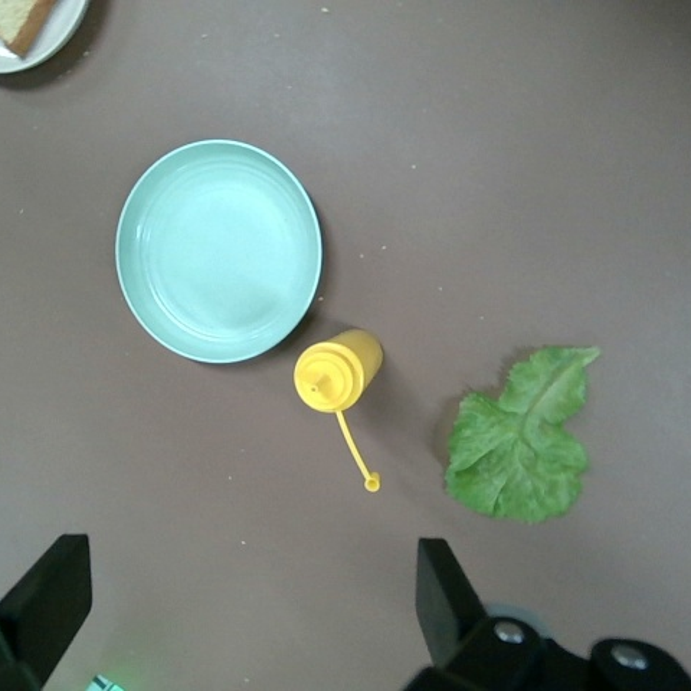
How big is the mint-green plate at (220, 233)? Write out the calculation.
Physical size ≈ 19.7 cm
Edges: (219, 140), (219, 362)
Size in pixels = 362 - 140 = 222 px
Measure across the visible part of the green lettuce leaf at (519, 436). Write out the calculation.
Physical size ≈ 14.1 cm
Edges: (511, 517), (528, 358)
Size in pixels = √((528 - 511)² + (517 - 358)²) = 160 px
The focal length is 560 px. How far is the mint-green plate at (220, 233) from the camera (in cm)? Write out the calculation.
Depth = focal length · physical size / size in pixels = 560 · 19.7 / 222 = 49.7 cm
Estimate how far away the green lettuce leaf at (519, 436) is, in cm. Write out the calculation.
Depth = focal length · physical size / size in pixels = 560 · 14.1 / 160 = 49.4 cm
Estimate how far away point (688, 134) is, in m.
0.42
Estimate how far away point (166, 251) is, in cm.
53.3
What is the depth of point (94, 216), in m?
0.56
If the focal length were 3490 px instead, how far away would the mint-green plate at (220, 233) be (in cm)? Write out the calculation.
Depth = focal length · physical size / size in pixels = 3490 · 19.7 / 222 = 309.7 cm
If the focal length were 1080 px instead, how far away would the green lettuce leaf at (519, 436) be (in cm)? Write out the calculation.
Depth = focal length · physical size / size in pixels = 1080 · 14.1 / 160 = 95.2 cm
